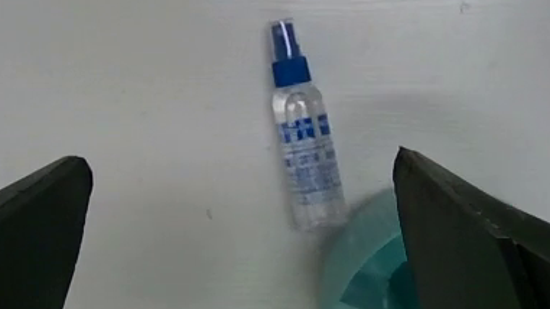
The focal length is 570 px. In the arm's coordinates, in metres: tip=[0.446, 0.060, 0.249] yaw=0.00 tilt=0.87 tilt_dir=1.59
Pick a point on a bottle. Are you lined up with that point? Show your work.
Bottle: at (305, 135)
Spot straight below the gripper: (263, 119)
Gap right in the image ≈ 0.027 m
Gap up in the image ≈ -0.010 m
Image right, in the arm's axes = (cos(yaw), sin(yaw)) = (cos(0.00), sin(0.00)) = (1.000, 0.000)
Image up, in the arm's axes = (-sin(yaw), cos(yaw)) = (0.000, 1.000)
Move = gap right × image right + gap up × image up = 0.027 × (1.000, 0.000) + (-0.010) × (0.000, 1.000) = (0.027, -0.010) m
Target = tip + move = (0.446, 0.060) + (0.027, -0.010) = (0.473, 0.050) m
Length of the move = √(0.027² + (-0.010)²) = 0.029 m
Lined up (within 0.02 m)? 0.029 ≥ 0.02, so no
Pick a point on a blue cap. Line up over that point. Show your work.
Blue cap: at (292, 70)
Spot straight below the gripper: (263, 119)
Gap right in the image ≈ 0.019 m
Gap up in the image ≈ 0.032 m
Image right, in the arm's axes = (cos(yaw), sin(yaw)) = (cos(0.00), sin(0.00)) = (1.000, 0.000)
Image up, in the arm's axes = (-sin(yaw), cos(yaw)) = (0.000, 1.000)
Move = gap right × image right + gap up × image up = 0.019 × (1.000, 0.000) + 0.032 × (0.000, 1.000) = (0.019, 0.032) m
Target = tip + move = (0.446, 0.060) + (0.019, 0.032) = (0.465, 0.092) m
Length of the move = √(0.019² + 0.032²) = 0.037 m
Already lined up (within 0.02 m)? 0.037 ≥ 0.02, so no
